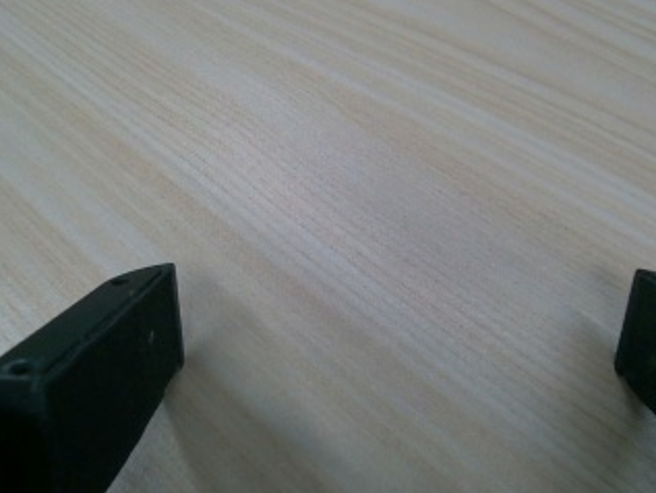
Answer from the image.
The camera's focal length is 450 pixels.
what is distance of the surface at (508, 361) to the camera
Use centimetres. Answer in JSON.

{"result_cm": 9.4}

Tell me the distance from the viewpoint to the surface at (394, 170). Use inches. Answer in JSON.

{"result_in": 4.7}

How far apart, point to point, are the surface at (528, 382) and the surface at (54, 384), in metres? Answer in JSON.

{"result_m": 0.084}

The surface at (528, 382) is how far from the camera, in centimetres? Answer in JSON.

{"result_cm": 9.2}

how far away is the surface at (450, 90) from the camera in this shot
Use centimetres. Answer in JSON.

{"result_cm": 13.0}

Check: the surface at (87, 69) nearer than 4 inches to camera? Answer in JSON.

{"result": false}

